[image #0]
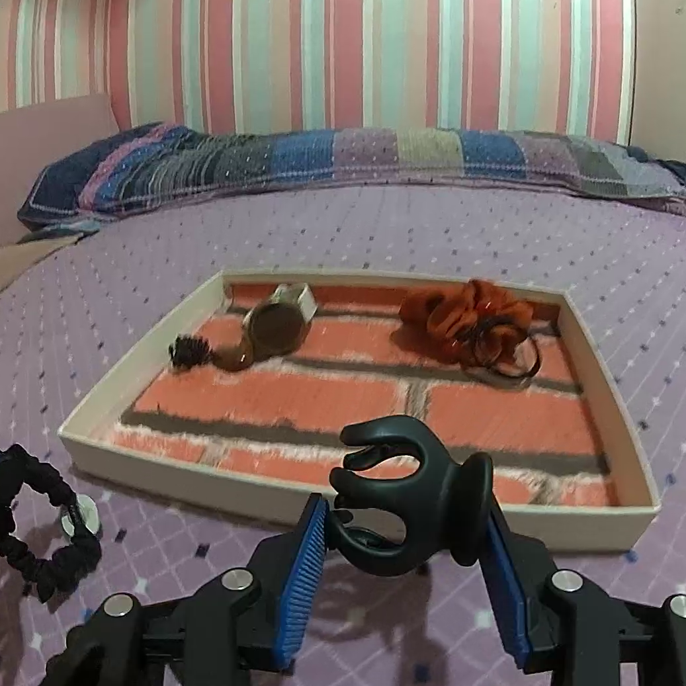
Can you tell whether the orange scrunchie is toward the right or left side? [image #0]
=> right
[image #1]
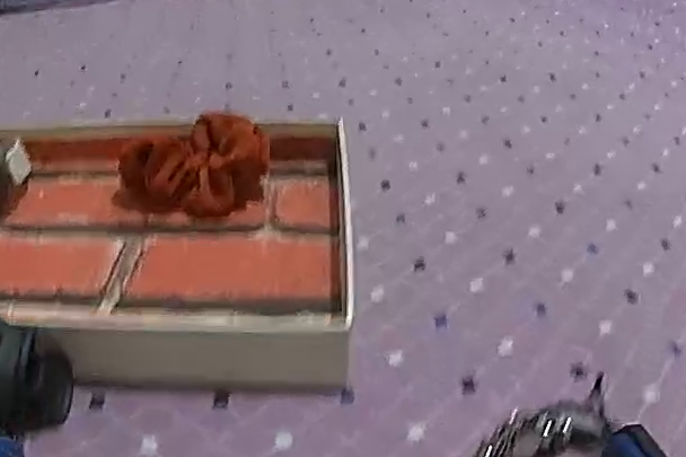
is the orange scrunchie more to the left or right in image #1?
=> left
